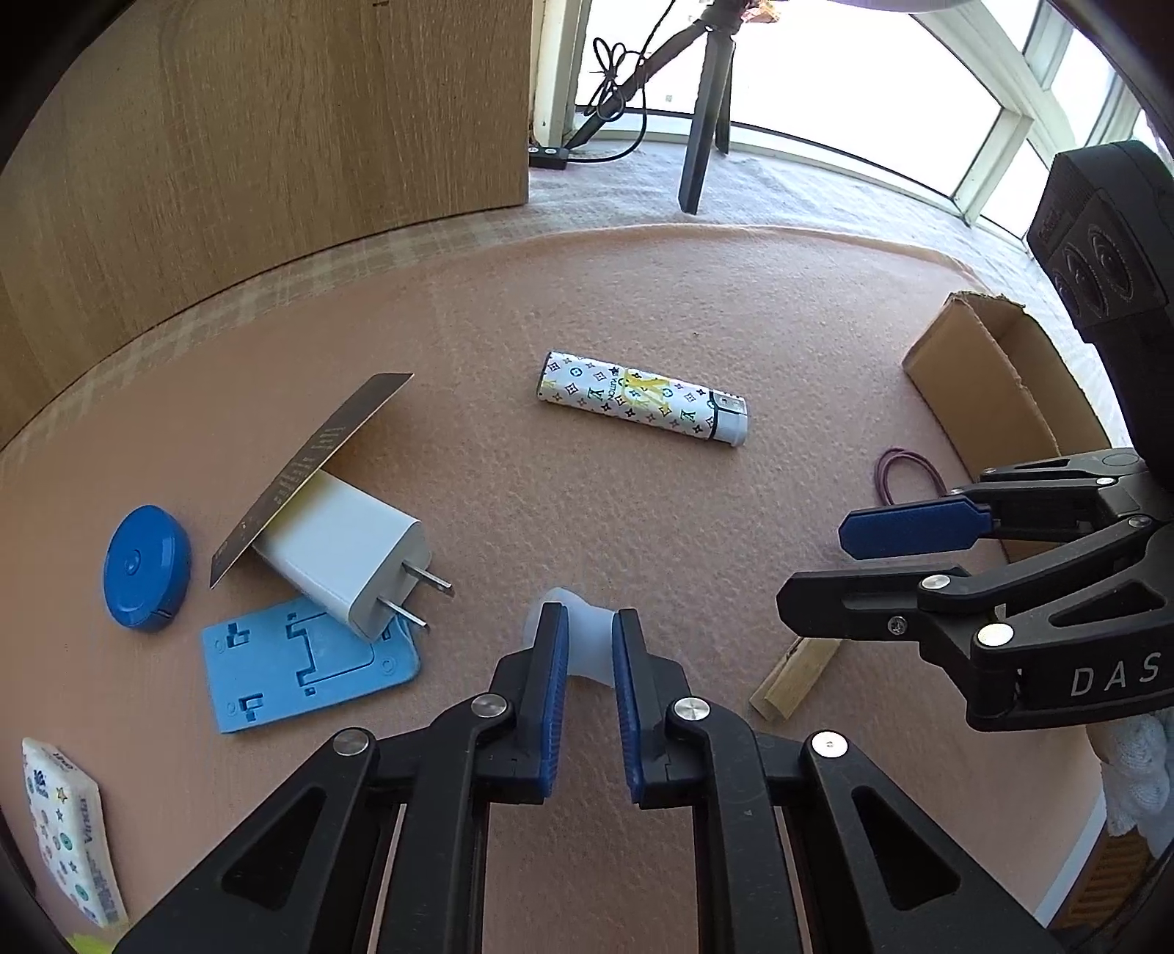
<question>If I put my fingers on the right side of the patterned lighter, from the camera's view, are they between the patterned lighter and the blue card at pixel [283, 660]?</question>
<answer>no</answer>
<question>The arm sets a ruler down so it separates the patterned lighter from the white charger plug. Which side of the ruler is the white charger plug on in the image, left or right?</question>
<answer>left</answer>
